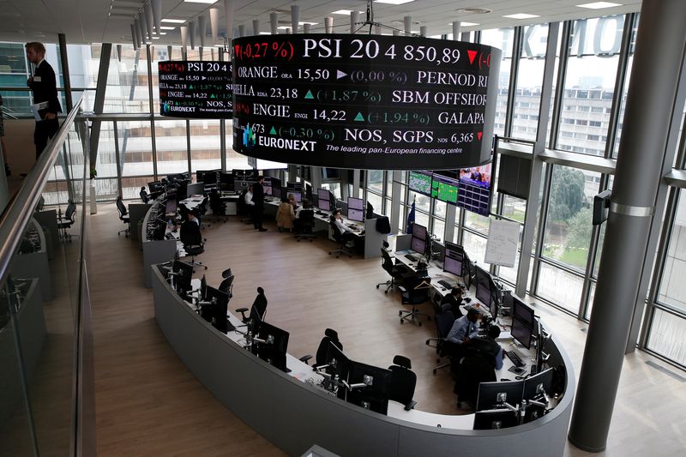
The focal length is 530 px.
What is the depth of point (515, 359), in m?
6.670
